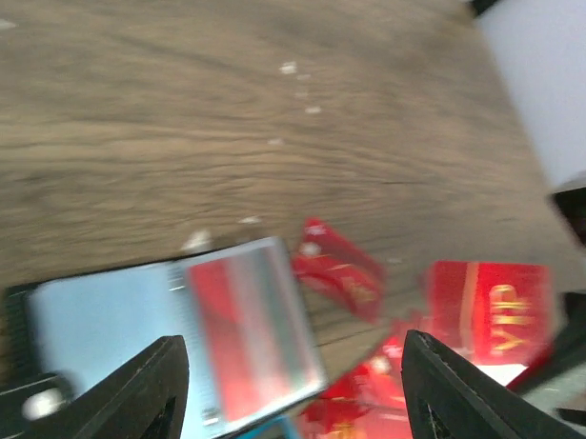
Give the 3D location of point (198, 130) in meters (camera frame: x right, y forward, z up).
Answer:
(-0.066, 0.260, 0.062)

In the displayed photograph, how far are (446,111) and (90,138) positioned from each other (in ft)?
1.41

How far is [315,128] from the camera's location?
33.0 cm

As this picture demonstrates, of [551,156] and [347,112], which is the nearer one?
[347,112]

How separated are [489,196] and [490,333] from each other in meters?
0.37

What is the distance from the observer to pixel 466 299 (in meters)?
0.16

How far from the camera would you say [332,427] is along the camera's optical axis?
0.768ft

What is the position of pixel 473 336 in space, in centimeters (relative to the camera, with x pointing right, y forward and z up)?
(7.5, 15.3, -4.9)

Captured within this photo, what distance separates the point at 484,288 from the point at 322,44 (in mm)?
315

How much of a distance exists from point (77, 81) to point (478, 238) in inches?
16.07

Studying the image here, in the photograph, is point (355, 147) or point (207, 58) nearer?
point (207, 58)

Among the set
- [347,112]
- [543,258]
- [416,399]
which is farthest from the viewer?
[543,258]

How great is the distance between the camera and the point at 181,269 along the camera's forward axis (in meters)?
0.21

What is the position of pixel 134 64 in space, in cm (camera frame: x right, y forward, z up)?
(-10.7, 25.1, 10.5)

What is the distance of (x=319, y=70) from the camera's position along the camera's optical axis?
0.36 meters

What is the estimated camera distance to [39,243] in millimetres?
183

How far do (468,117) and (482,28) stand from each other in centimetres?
35.7

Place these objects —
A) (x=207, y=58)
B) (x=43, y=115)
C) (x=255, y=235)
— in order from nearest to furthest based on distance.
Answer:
(x=43, y=115)
(x=255, y=235)
(x=207, y=58)

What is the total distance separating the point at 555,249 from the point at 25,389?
62.2 cm

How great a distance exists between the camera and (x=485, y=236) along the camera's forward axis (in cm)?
43.1

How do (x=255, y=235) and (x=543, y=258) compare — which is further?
(x=543, y=258)

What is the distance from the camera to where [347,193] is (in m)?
0.32

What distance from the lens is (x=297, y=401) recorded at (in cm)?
22.4
